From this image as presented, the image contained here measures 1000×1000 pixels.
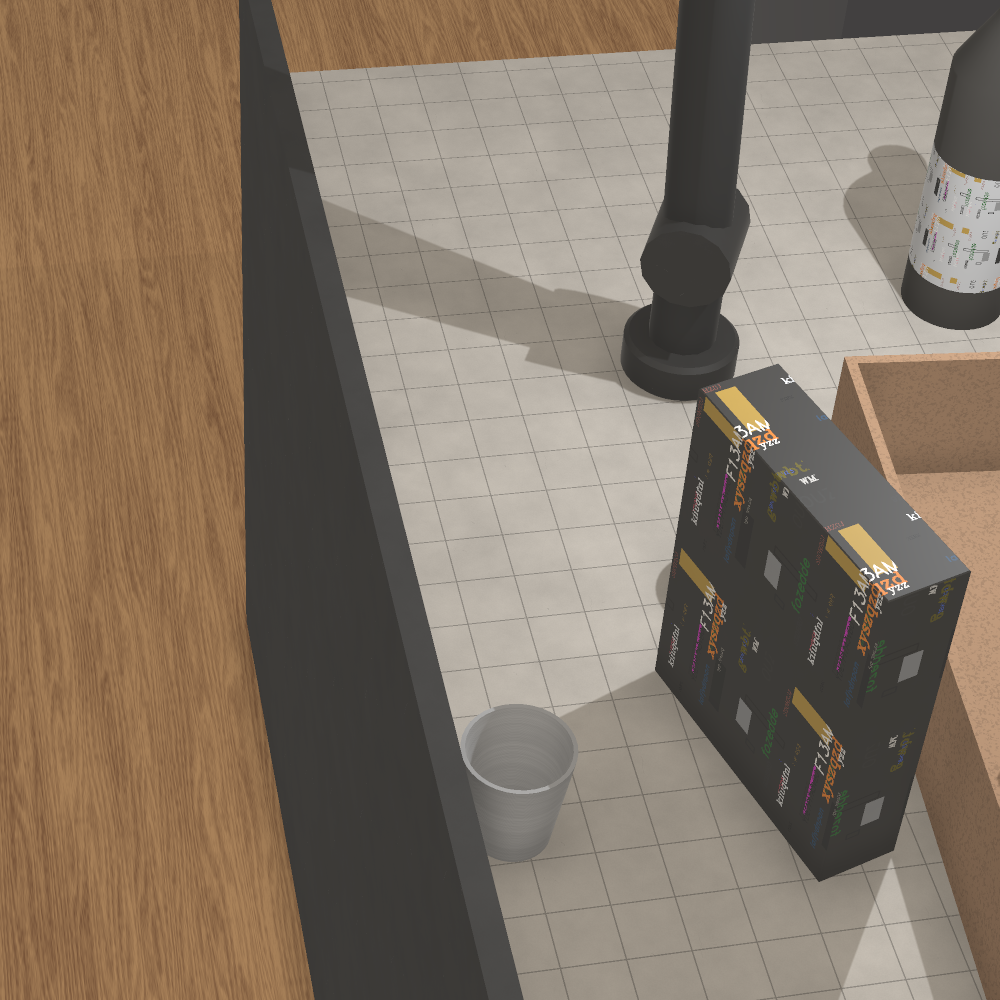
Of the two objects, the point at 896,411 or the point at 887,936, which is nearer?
the point at 887,936

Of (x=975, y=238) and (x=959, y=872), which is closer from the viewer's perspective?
(x=959, y=872)

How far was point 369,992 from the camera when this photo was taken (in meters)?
1.971

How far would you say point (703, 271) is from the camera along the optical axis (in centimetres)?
189.0

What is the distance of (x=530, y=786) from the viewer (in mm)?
1651

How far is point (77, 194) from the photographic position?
335.7 centimetres

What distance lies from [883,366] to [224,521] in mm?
1238

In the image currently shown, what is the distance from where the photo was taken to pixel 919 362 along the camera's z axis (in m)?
1.846

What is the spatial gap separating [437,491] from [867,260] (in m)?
0.488

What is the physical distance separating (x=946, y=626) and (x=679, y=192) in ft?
1.646

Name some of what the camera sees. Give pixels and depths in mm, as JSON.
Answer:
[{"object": "box", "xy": [805, 618], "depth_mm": 1541}]

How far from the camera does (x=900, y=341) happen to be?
205.2 cm

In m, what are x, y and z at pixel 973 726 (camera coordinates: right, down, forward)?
(0.306, 0.146, 1.579)

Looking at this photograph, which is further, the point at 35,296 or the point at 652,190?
the point at 35,296

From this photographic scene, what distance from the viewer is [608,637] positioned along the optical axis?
70.16 inches

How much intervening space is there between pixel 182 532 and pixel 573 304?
0.961m

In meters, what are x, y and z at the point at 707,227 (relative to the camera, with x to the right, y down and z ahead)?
(0.159, -0.209, 1.878)

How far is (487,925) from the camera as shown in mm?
1444
